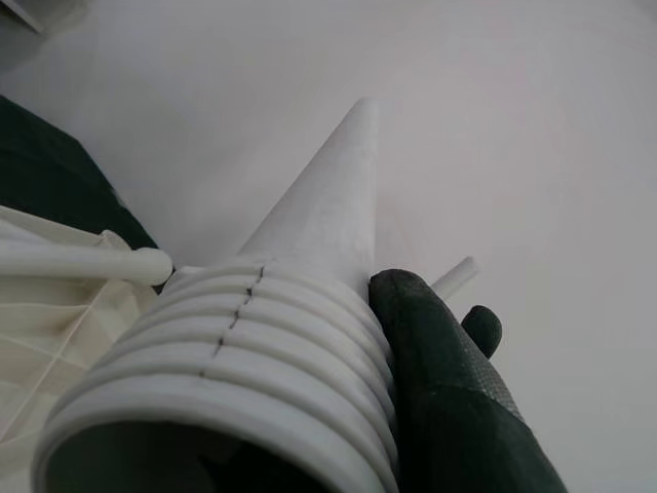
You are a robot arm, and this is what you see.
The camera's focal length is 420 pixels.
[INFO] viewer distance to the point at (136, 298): 49.8 centimetres
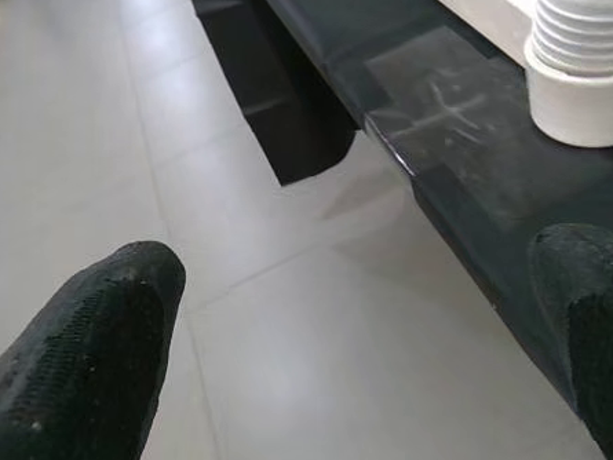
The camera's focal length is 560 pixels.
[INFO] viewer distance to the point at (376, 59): 34.4 centimetres
